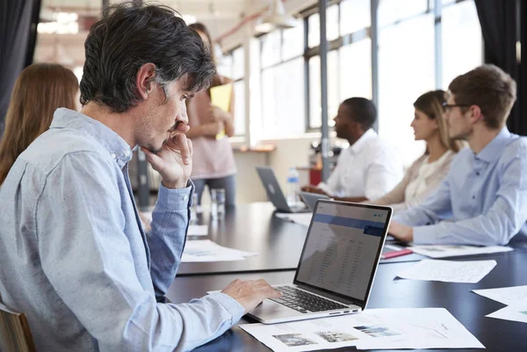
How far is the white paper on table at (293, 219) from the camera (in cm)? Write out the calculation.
Endpoints: (275, 215), (312, 215)
Real size ≈ 18.3 cm
Apparent size = 312 - 275 = 37 px
Focal length ≈ 630 px
Depth = focal length · real size / apparent size = 630 · 18.3 / 37 = 311.6 cm
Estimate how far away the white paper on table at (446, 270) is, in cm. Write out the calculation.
Endpoints: (402, 270), (490, 271)
Real size ≈ 24.3 cm
Apparent size = √((490 - 402)² + (271 - 270)²) = 88 px
Depth = focal length · real size / apparent size = 630 · 24.3 / 88 = 174.0 cm
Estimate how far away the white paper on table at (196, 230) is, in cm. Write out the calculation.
Endpoints: (187, 230), (208, 230)
Real size ≈ 8.9 cm
Apparent size = 208 - 187 = 21 px
Depth = focal length · real size / apparent size = 630 · 8.9 / 21 = 267.0 cm
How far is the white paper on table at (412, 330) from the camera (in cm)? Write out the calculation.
Endpoints: (356, 346), (484, 346)
Real size ≈ 23.6 cm
Apparent size = 484 - 356 = 128 px
Depth = focal length · real size / apparent size = 630 · 23.6 / 128 = 116.2 cm
